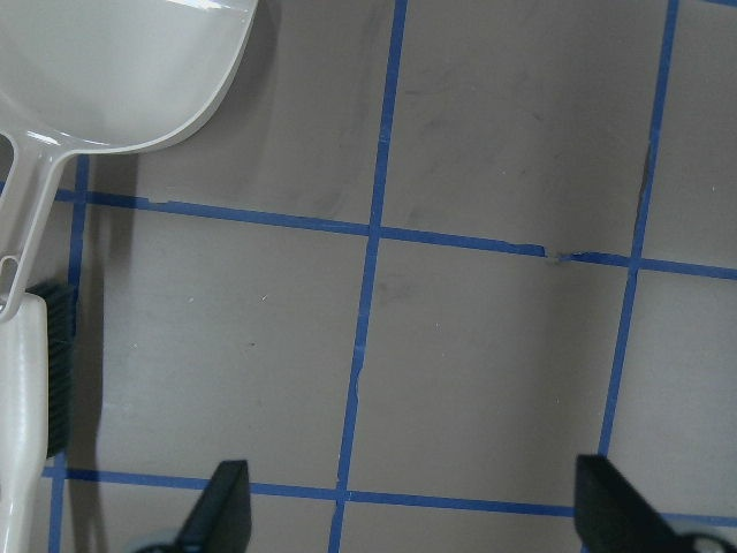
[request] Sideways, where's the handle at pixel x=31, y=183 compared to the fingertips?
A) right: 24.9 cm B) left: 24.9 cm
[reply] B
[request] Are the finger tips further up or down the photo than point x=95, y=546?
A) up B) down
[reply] A
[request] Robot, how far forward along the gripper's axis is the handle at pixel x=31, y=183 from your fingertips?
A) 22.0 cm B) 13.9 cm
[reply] A
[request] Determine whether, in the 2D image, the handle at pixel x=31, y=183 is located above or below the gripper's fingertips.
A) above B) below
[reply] A
